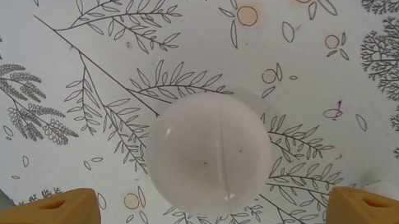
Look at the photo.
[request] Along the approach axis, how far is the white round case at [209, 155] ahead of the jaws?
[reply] 1.7 inches.
